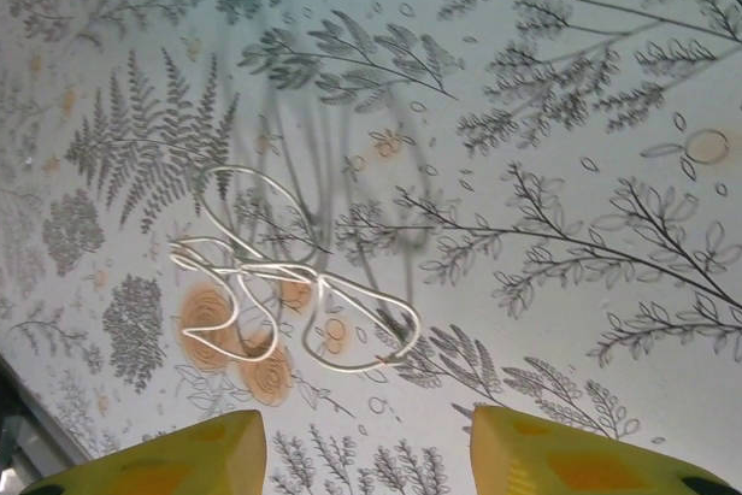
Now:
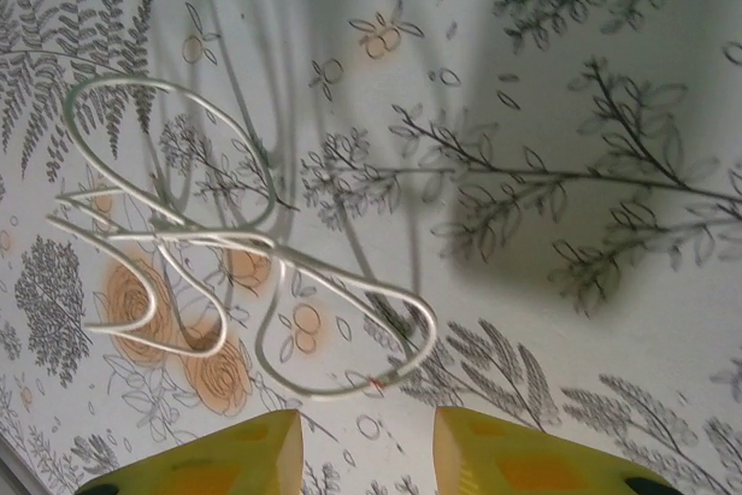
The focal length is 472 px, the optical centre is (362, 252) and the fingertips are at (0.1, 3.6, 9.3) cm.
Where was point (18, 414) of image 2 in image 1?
[94, 420]
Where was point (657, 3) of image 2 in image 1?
[546, 133]
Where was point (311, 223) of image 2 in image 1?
[340, 262]
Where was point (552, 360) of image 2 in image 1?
[495, 349]
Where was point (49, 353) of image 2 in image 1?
[128, 366]
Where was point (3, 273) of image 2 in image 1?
[94, 304]
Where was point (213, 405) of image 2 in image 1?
[262, 398]
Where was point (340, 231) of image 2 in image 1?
[360, 267]
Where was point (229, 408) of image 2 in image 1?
[274, 400]
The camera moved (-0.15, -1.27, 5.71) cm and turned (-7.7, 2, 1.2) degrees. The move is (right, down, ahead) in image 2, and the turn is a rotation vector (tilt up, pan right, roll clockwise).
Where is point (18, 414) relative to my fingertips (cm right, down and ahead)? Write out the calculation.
Same point in image 1: (94, 420)
Lens distortion: small
With the camera's turn undone = (94, 420) rotated by (7.7, -2, -1.2) degrees = (86, 360)
Shift in x = 86 - 18 = 68 px
Pixels from centre = 86 - 362 = -276 px
Depth = (focal length * move right - pixels from centre * move ahead) / shift = (472 * (-0.15) - (-276) * 5.71) / 68 = (-70.8 - (-1575.96)) / 68 = 1505.16 / 68 = 22.1 cm
Right of the camera ~ -16.3 cm
Down from the camera ~ 7.8 cm
From the fingertips = (right, down, depth) - fingertips = (-16.3, 7.8, 22.1) - (0.1, 3.6, 9.3) = (-16.4, 4.2, 12.8) cm
Between the fingers? no
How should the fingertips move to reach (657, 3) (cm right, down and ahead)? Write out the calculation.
Same point in image 1: (546, 133)
Lens distortion: small
With the camera's turn undone = (546, 133) rotated by (7.7, -2, -1.2) degrees = (532, 61)
Shift in x = 532 - 657 = -125 px
Pixels from centre = 532 - 362 = 170 px
Depth = (focal length * move right - pixels from centre * move ahead) / shift = (472 * (-0.15) - 170 * 5.71) / (-125) = (-70.8 - 970.7) / (-125) = -1041.5 / (-125) = 8.3 cm
Right of the camera = (x - centre x) * depth / focal length = (657 - 362) * 8.3 / 472 = 5.2 cm
Down from the camera = (y - centre y) * depth / focal length = (3 - 252) * 8.3 / 472 = -4.4 cm
From the fingertips = (right, down, depth) - fingertips = (5.2, -4.4, 8.3) - (0.1, 3.6, 9.3) = (5.1, -8.0, -1.0) cm
Between the fingers? no
